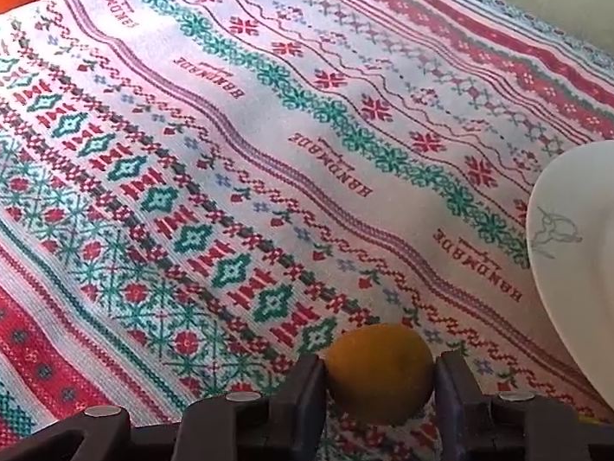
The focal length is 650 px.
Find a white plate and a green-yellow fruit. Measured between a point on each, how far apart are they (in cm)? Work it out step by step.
White plate: at (611, 207), depth ≈ 27.2 cm
Green-yellow fruit: at (376, 367), depth ≈ 13.4 cm
Offset across the image ≈ 10.7 cm
Depth offset = 27.2 - 13.4 = 13.8 cm
Total distance = √(offset across the image² + depth offset²) = √(10.7² + 13.8²) = 17.5 cm
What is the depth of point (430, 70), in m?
0.328
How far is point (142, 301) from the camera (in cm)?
17.9
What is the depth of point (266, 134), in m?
0.255
